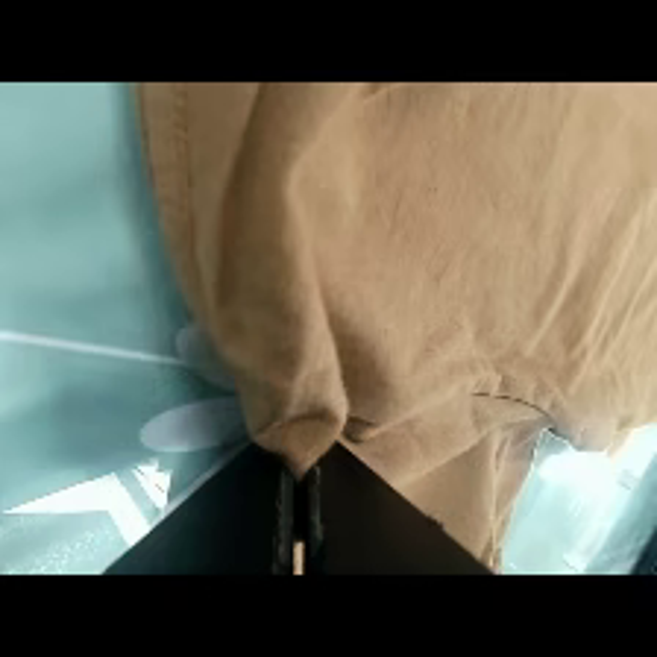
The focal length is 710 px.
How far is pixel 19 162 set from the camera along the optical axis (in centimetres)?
9.6

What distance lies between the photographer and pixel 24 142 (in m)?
0.096
